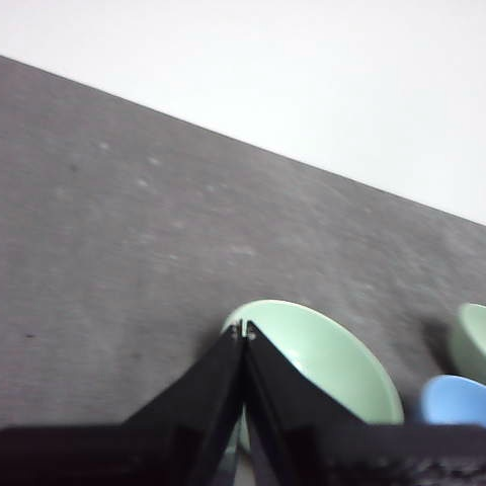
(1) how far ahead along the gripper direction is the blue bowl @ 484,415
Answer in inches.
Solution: 8.2 in
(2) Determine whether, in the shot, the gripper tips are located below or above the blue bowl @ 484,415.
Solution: above
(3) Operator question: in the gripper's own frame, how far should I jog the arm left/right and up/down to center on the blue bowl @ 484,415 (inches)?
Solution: right by 8.3 in and down by 8.2 in
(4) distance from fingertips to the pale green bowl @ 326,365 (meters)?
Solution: 0.263 m
